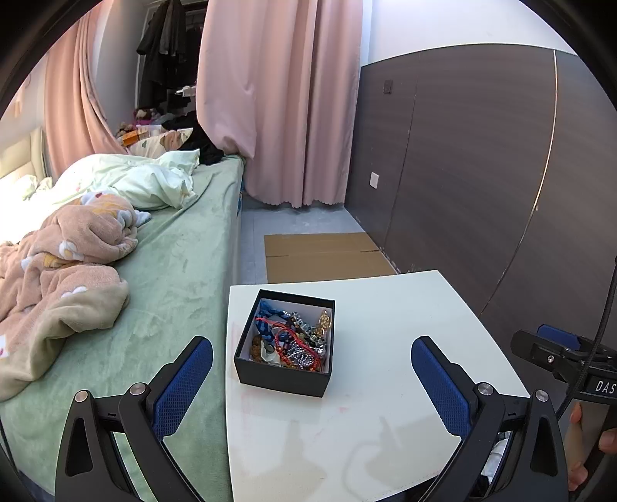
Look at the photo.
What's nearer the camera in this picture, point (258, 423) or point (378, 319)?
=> point (258, 423)
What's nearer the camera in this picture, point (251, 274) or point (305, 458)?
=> point (305, 458)
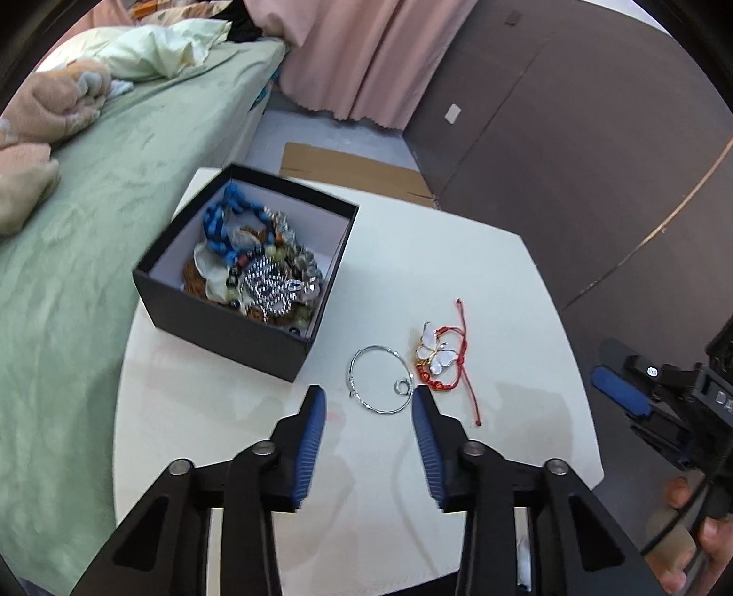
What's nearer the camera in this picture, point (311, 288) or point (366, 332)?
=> point (311, 288)
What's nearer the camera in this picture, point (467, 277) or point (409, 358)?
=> point (409, 358)
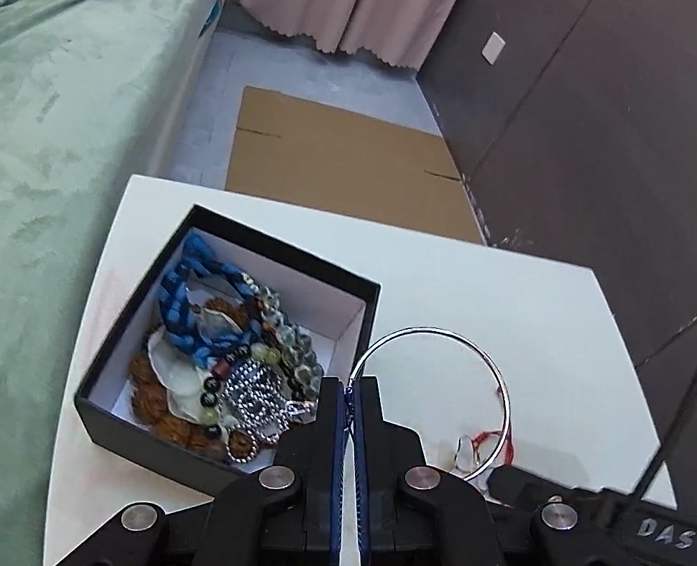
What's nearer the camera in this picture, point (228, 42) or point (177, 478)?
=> point (177, 478)
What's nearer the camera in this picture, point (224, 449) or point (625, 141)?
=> point (224, 449)
